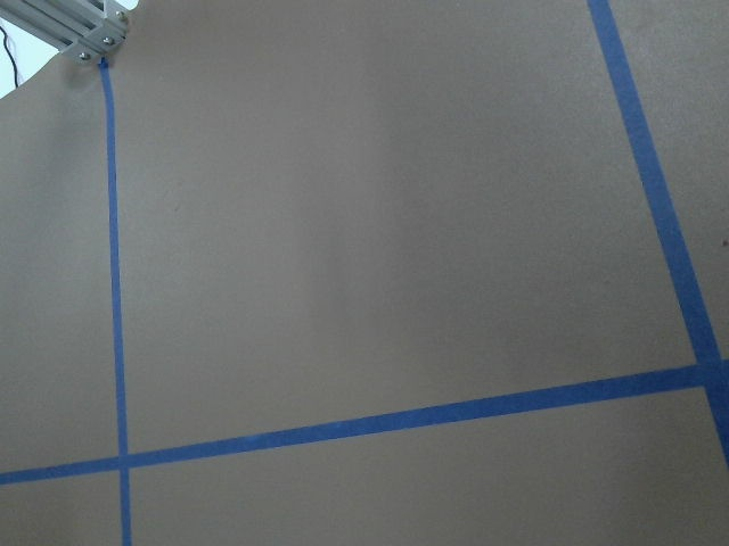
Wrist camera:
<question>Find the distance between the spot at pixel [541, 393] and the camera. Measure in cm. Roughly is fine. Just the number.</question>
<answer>27</answer>
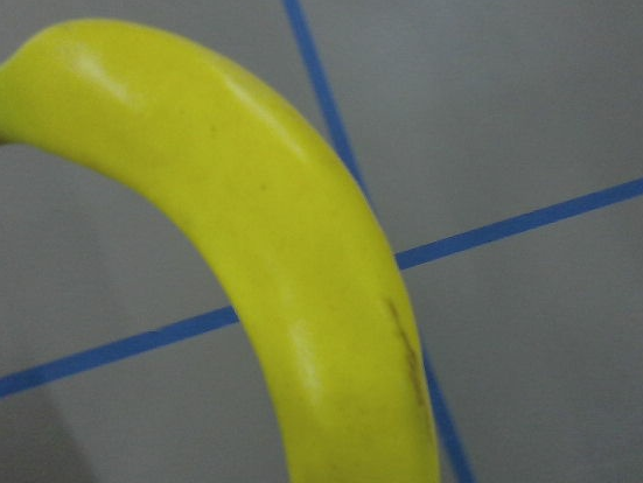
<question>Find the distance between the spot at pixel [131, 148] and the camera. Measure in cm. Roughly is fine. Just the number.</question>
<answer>11</answer>
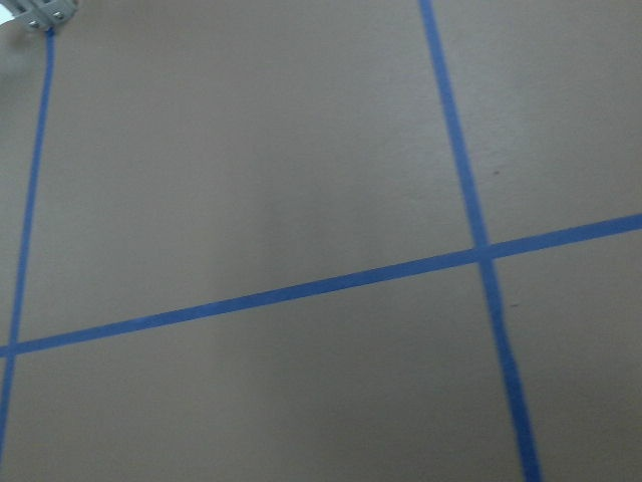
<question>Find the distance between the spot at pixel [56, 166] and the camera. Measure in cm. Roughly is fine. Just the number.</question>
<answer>46</answer>
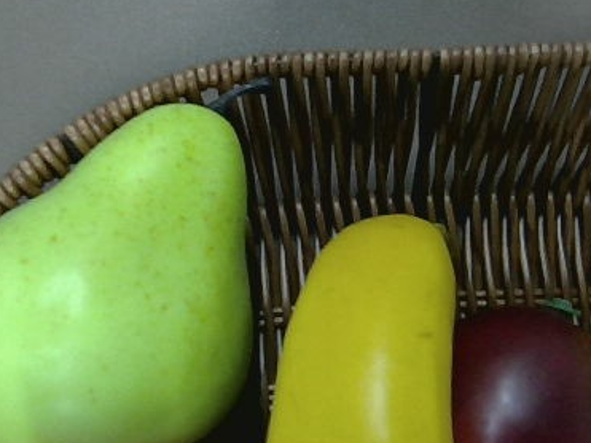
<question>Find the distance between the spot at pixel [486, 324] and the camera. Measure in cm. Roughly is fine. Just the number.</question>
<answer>18</answer>
